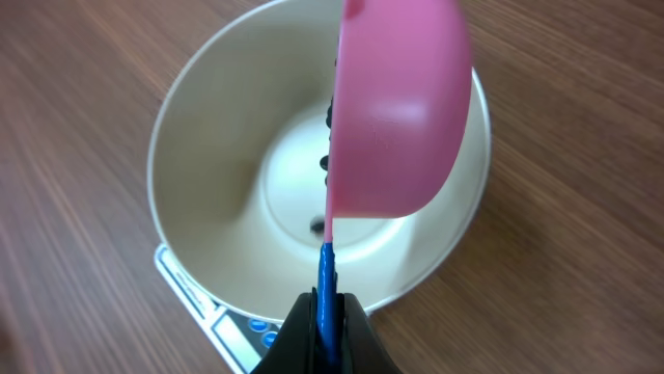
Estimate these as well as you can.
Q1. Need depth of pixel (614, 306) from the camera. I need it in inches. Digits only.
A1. 7.7

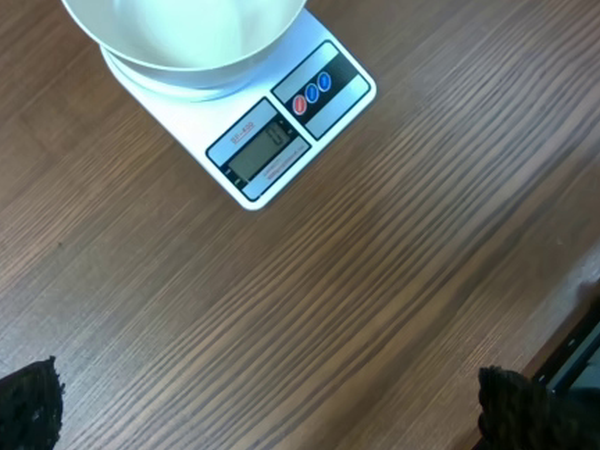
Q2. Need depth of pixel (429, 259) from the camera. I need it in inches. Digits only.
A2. 15.1

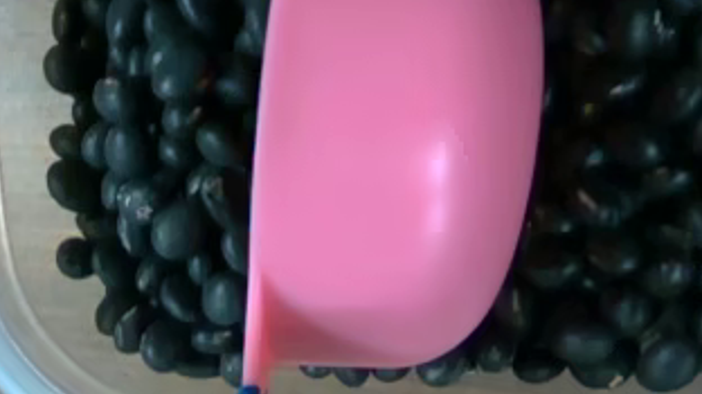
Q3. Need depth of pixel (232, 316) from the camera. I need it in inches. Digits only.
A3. 4.8

